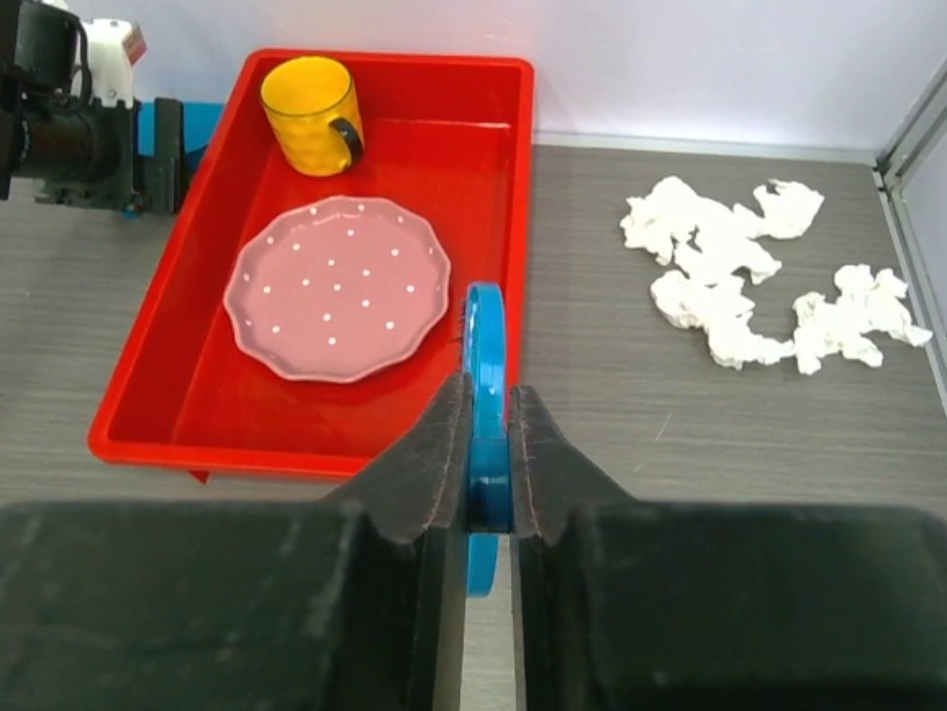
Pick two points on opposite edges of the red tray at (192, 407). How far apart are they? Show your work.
True span: about 29.1 cm
Edges: (162, 258), (524, 277)
Span in pixels = sqrt((524 - 162)^2 + (277 - 258)^2) = 362 px
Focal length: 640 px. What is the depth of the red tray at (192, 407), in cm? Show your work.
Distance from the camera = focal length * true span / span in pixels = 640 * 29.1 / 362 = 51.4 cm
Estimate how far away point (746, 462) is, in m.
0.506
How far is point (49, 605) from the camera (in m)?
0.031
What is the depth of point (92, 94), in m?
0.498
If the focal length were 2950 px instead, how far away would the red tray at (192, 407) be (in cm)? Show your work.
Distance from the camera = focal length * true span / span in pixels = 2950 * 29.1 / 362 = 237.1 cm
